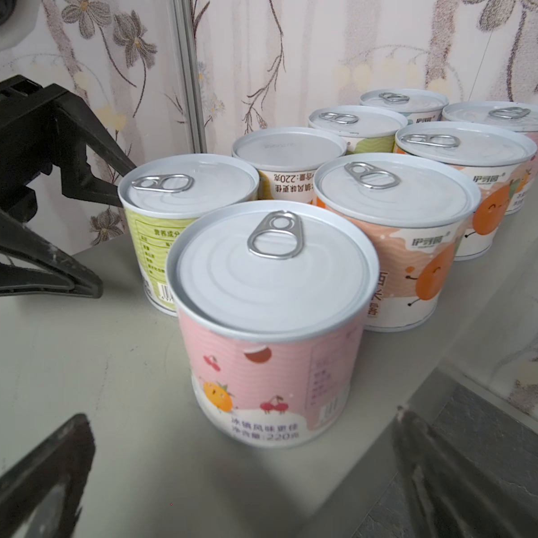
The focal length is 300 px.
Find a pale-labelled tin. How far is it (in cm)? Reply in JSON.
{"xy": [405, 197], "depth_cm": 14.6}
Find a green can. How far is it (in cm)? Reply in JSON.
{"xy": [178, 187], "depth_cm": 16.6}
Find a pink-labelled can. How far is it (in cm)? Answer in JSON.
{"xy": [273, 270], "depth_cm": 10.9}
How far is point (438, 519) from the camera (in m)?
0.08
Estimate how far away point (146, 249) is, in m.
0.15
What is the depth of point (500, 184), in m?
0.17
